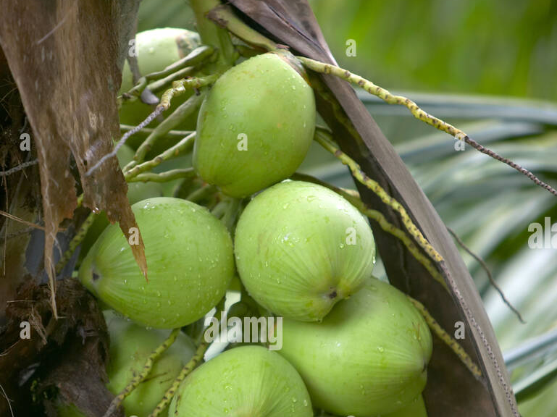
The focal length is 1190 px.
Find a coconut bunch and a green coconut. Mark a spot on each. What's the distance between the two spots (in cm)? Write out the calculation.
Coconut bunch: at (271, 392), depth ≈ 154.4 cm
Green coconut: at (361, 352), depth ≈ 157.4 cm
Difference across the image ≈ 13.1 cm
Depth difference = 157.4 - 154.4 = 3.0 cm
Distance = √(difference across the image² + depth difference²) = √(13.1² + 3.0²) = 13.4 cm
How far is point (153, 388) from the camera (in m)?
1.67
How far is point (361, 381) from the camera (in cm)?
158.2
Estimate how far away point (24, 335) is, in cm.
156.3
